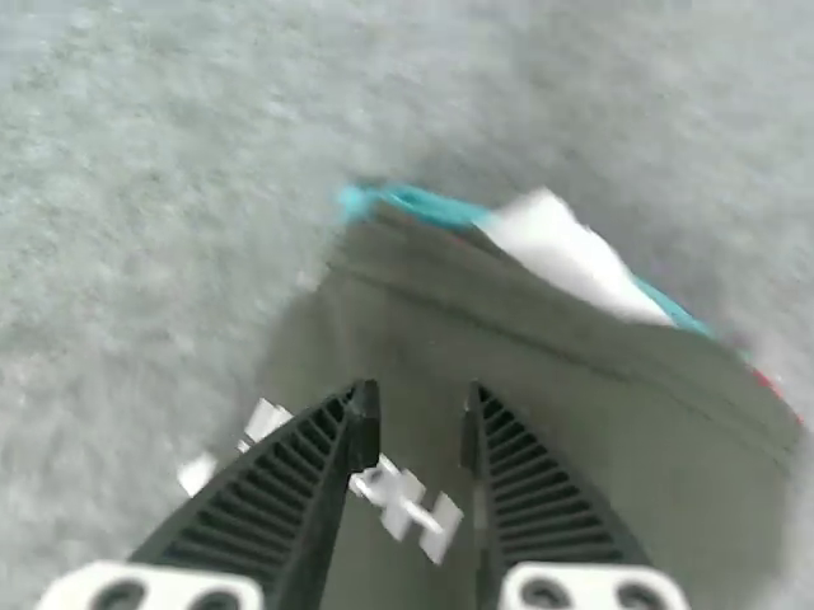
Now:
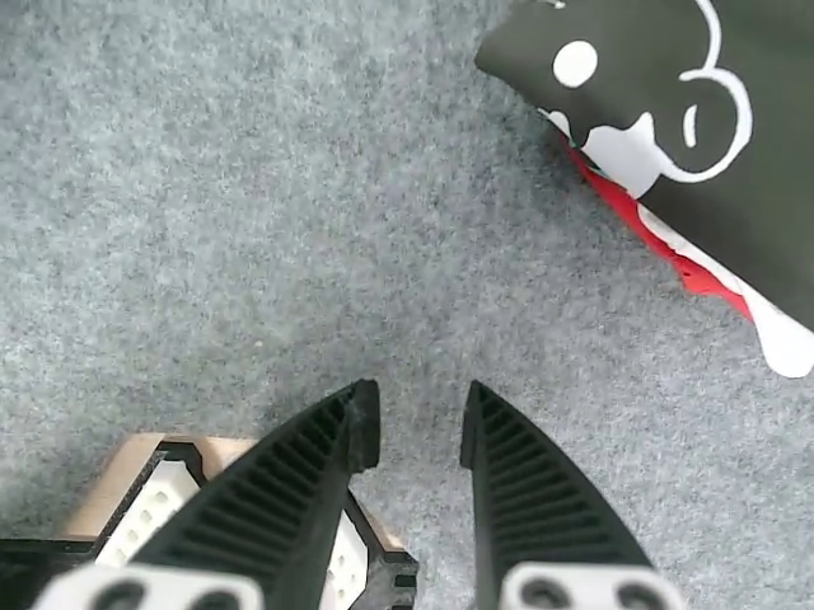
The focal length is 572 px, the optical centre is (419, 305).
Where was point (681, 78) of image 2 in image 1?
out of view
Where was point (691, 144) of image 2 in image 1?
out of view
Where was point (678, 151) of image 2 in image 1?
out of view
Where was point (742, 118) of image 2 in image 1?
out of view
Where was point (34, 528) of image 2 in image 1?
out of view
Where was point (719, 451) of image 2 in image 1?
out of view
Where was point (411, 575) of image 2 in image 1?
out of view
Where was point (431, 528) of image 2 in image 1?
out of view
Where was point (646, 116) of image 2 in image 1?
out of view
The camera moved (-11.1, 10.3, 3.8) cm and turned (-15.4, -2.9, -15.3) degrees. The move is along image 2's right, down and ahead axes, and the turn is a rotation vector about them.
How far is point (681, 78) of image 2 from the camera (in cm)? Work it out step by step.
Match in image 1: out of view, so can't triangulate
Depth ≈ 14.5 cm
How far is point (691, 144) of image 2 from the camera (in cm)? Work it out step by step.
Match in image 1: out of view, so can't triangulate
Depth ≈ 14.5 cm
